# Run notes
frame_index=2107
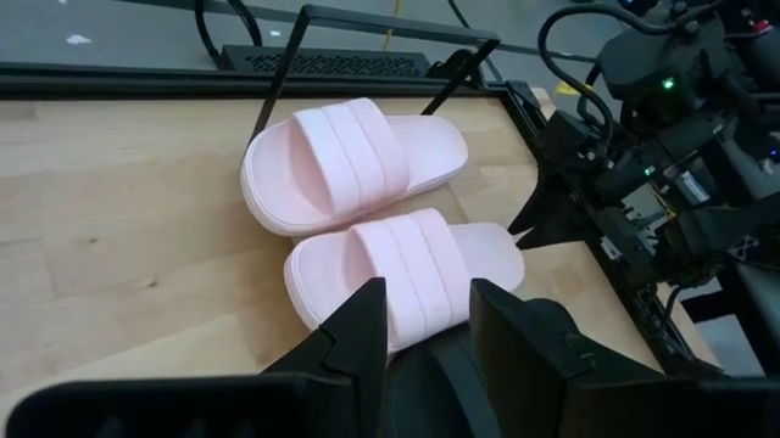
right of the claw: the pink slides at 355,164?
no
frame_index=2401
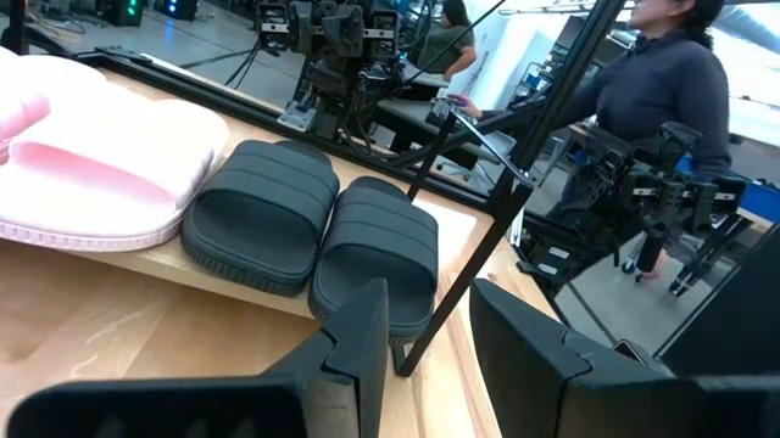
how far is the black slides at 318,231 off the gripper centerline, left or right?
Maybe 6.3 cm to the left.
